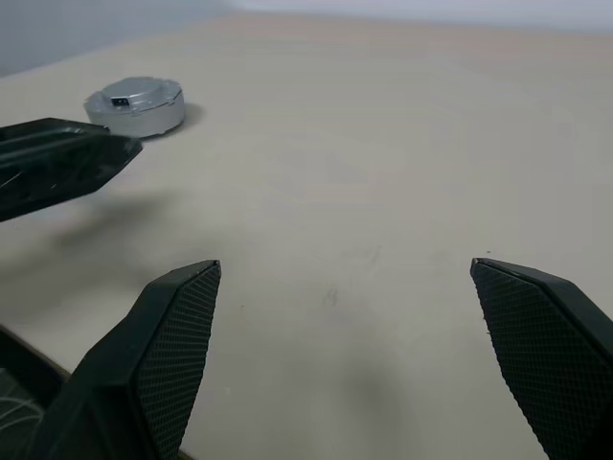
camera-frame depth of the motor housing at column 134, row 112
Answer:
~30.7 cm
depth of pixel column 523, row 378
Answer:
~7.9 cm
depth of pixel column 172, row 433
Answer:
~6.8 cm
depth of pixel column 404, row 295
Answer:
~18.1 cm
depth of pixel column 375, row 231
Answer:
~22.2 cm
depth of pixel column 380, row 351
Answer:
~15.6 cm
